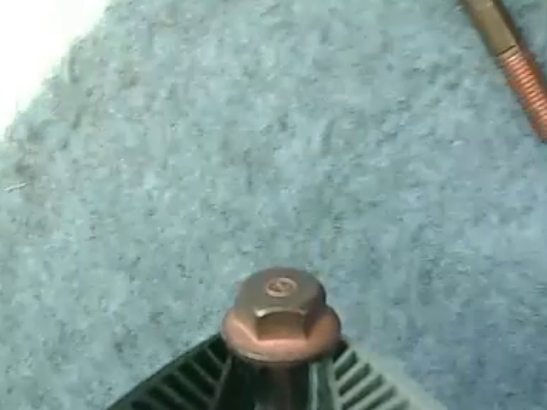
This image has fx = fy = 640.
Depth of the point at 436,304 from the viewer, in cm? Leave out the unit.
20.2
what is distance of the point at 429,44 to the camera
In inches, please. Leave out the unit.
7.6
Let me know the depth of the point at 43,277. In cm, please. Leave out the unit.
22.6
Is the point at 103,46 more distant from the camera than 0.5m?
No
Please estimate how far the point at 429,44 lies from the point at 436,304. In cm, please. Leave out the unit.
8.0
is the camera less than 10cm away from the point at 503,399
No
